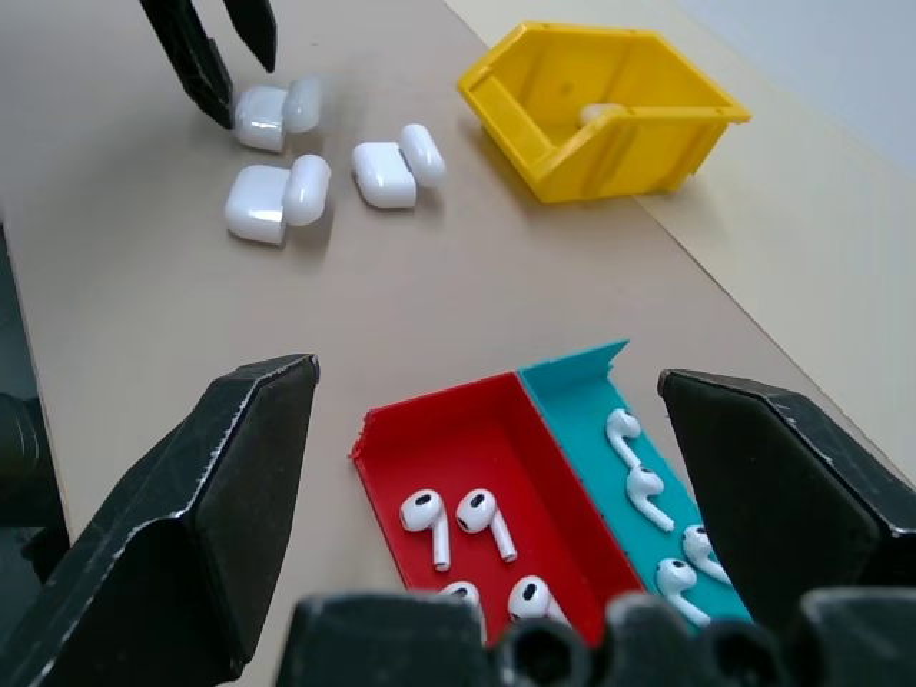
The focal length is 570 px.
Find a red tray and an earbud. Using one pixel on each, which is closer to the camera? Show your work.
Red tray: at (460, 440), depth ≈ 25.5 cm
Earbud: at (478, 514), depth ≈ 22.6 cm
Comparison: 22.6 < 25.5
Answer: earbud
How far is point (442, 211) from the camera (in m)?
0.362
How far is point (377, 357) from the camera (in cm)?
27.5
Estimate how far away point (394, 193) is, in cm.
33.8
